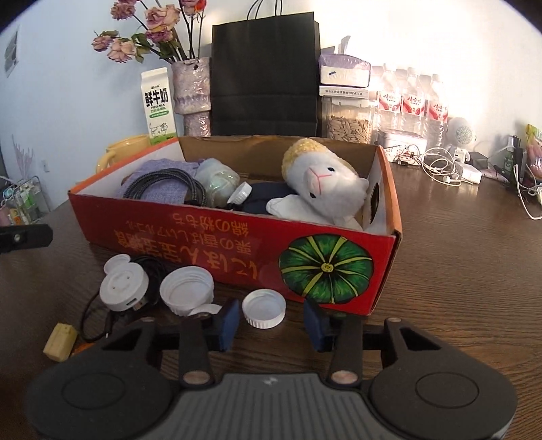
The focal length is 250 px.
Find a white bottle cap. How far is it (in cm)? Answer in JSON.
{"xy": [264, 308], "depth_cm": 16.6}
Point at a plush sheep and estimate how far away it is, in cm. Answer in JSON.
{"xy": [325, 186], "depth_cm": 19.7}
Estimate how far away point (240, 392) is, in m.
0.051
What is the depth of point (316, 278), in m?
0.157
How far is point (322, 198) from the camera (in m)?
0.204
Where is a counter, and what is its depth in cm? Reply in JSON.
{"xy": [457, 271], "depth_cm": 19.7}
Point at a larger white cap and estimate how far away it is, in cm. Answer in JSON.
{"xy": [186, 288], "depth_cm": 17.5}
